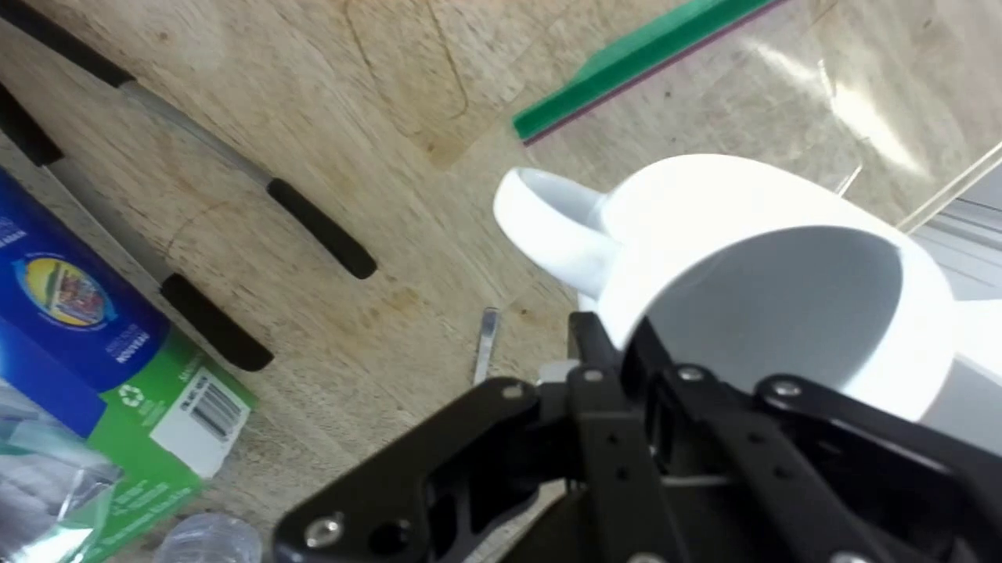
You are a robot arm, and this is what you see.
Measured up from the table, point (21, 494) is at 0.08 m.
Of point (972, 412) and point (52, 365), point (972, 412) is lower.
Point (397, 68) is 0.00 m above the table.
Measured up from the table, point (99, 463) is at 0.08 m.
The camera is 0.32 m above the table.
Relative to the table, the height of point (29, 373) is 0.08 m.
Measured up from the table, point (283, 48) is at 0.00 m.
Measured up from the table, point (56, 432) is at 0.08 m.
